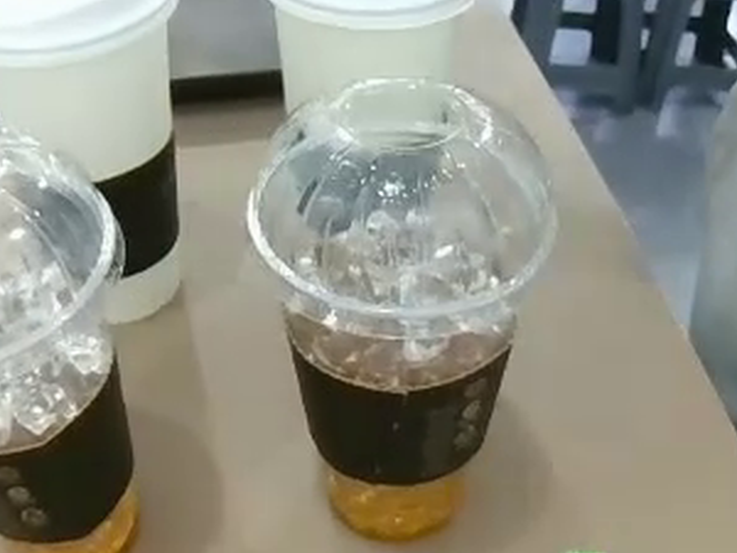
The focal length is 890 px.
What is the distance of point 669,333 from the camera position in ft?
1.397

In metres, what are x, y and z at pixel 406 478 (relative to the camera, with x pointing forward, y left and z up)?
(0.297, -0.013, -0.068)

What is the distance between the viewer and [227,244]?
1.536 feet

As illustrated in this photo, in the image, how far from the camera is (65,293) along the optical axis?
0.745ft

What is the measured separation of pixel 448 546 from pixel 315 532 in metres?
0.053

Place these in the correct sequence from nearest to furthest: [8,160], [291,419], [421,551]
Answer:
[8,160] → [421,551] → [291,419]

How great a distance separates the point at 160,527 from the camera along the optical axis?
0.342 meters

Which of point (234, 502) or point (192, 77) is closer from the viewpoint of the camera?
point (234, 502)

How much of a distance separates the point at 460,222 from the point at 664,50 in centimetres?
215.8

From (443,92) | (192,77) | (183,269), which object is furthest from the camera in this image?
(192,77)

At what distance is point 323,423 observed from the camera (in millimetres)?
292

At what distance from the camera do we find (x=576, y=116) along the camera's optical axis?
2202 mm

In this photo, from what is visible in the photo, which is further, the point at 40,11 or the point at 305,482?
the point at 305,482

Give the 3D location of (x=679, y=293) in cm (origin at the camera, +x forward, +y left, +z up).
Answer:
(175.1, -63.6, -3.2)

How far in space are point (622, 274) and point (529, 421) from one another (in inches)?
4.55

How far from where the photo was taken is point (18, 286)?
219mm

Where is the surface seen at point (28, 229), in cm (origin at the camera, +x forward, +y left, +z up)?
(21.8, 8.8, 1.2)

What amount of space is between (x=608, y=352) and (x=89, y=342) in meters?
0.251

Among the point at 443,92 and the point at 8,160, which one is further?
the point at 443,92

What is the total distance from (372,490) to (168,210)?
0.169 metres

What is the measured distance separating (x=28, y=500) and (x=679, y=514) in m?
0.255

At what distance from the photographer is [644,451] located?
37.3 cm

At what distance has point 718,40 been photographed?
234.3 centimetres
